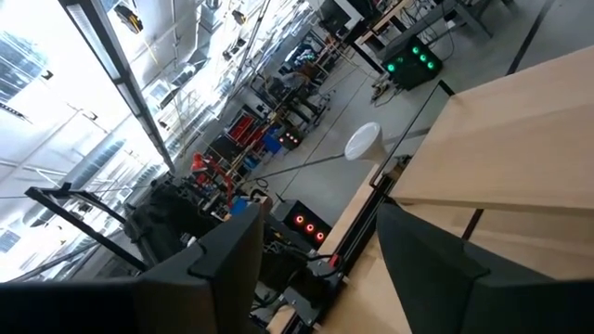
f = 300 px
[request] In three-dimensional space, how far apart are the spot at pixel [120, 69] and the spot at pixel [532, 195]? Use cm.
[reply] 294 centimetres
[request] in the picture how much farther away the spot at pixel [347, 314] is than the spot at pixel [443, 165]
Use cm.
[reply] 19 centimetres
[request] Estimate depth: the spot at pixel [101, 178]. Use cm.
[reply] 461 centimetres
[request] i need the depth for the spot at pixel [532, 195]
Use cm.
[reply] 24 centimetres
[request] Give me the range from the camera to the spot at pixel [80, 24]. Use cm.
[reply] 181 centimetres
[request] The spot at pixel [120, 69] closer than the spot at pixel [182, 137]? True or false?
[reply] true
